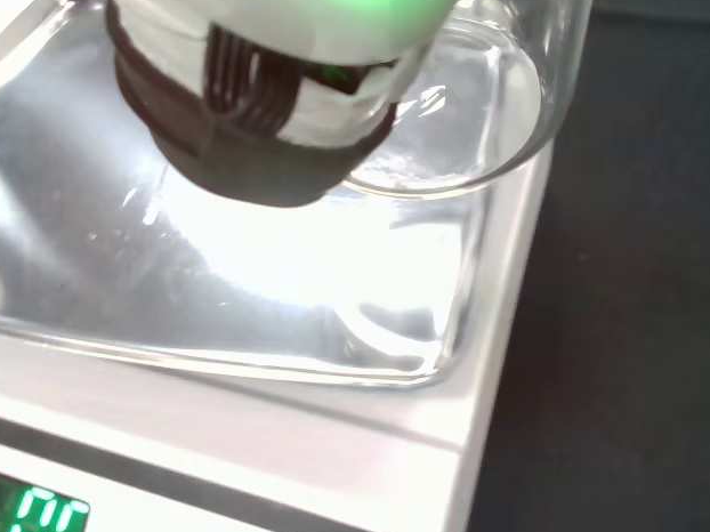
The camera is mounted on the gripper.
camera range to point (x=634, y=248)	25.5 cm
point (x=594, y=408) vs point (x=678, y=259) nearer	point (x=594, y=408)
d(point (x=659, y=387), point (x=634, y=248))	5.8 cm
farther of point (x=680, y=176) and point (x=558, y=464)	point (x=680, y=176)
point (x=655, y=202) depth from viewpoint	26.9 cm
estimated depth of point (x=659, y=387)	21.9 cm
